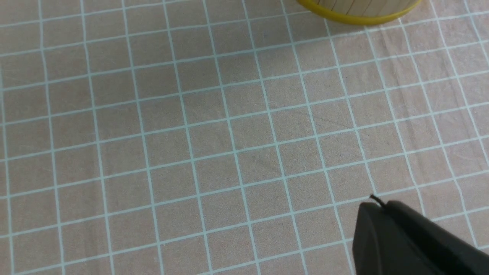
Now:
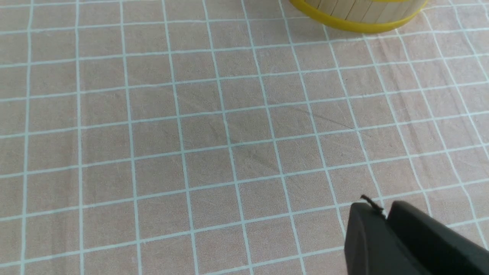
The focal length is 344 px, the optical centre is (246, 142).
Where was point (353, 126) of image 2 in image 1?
[351, 126]
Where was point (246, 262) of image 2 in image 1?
[253, 258]
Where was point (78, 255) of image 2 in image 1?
[108, 257]
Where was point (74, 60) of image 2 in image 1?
[86, 76]
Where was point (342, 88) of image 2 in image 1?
[342, 87]
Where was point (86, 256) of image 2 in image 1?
[115, 258]
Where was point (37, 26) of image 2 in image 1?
[48, 43]
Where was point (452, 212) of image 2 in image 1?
[444, 205]
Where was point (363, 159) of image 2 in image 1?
[361, 158]
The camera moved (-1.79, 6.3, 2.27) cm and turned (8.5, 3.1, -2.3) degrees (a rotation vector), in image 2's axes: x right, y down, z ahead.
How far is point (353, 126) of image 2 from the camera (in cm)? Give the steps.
Match in image 1: (351, 126)
Lens distortion: small
With the camera's turn undone = (351, 126) rotated by (-8.5, -3.1, 2.3) degrees = (331, 181)
Disparity in y = 181 - 126 = 55 px
Pixels from centre = 181 - 142 = 39 px
Depth = (focal length · move down - pixels from centre · move ahead) / disparity = (344 · 6.3 - 39 · 2.27) / 55 = (2167.2 - 88.53) / 55 = 2078.67 / 55 = 37.8 cm
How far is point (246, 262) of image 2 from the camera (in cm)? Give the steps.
Match in image 1: (253, 258)
Lens distortion: small
With the camera's turn undone = (253, 258) rotated by (-8.5, -3.1, 2.3) degrees = (228, 318)
Disparity in y = 318 - 262 = 56 px
Pixels from centre = 318 - 142 = 176 px
Depth = (focal length · move down - pixels from centre · move ahead) / disparity = (344 · 6.3 - 176 · 2.27) / 56 = (2167.2 - 399.52) / 56 = 1767.68 / 56 = 31.6 cm
